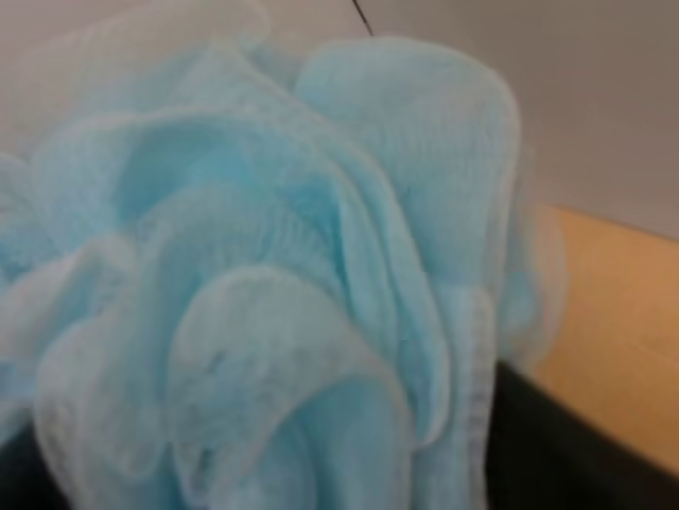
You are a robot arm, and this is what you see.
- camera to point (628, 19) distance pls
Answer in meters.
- That's 0.53 m.
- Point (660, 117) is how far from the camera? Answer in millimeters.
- Approximately 537 mm.
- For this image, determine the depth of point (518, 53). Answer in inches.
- Depth: 25 in.
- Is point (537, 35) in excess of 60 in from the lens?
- no
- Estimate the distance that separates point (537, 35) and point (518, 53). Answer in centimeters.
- Close to 3 cm.
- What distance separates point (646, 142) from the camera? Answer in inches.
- That's 22 in.
